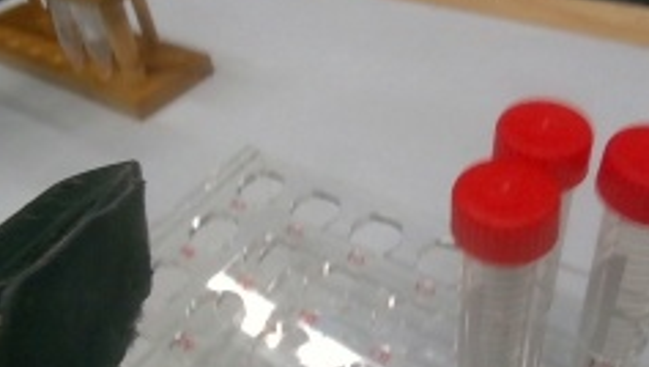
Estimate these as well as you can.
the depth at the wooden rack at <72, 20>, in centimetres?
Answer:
39.3 cm
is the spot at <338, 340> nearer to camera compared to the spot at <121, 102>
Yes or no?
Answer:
yes
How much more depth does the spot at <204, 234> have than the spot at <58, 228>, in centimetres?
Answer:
12.6 cm
